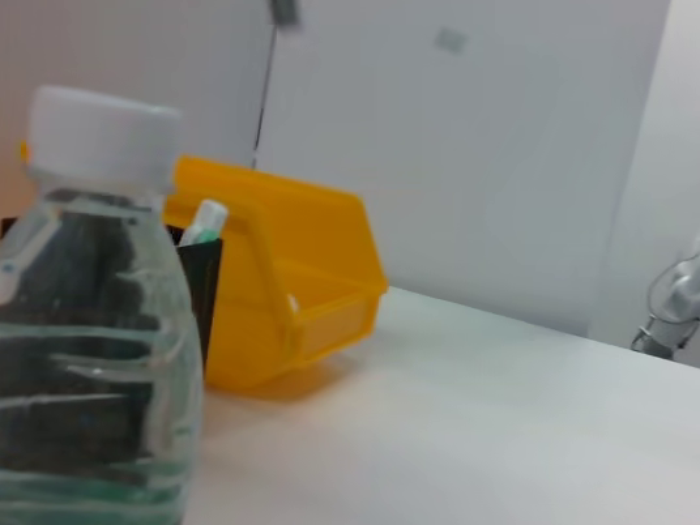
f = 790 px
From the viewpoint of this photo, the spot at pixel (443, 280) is 0.862 meters away.
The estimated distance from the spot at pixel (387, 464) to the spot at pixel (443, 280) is 0.439 meters.
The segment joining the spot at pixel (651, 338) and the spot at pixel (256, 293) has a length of 1.728 meters.
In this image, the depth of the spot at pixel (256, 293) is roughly 0.460 meters.
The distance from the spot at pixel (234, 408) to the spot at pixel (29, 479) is 0.312 meters.
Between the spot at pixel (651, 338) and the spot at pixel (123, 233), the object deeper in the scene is the spot at pixel (651, 338).
